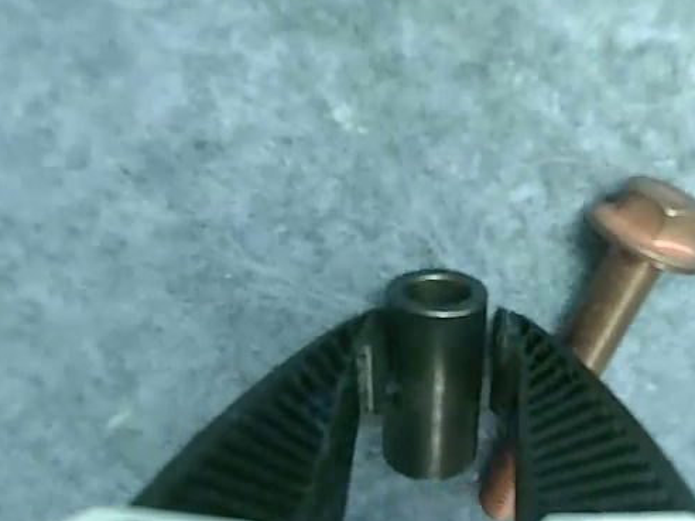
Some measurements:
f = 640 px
the copper bolt distance to camera:
0.11 metres
the dark sleeve estimated length:
0.04 metres
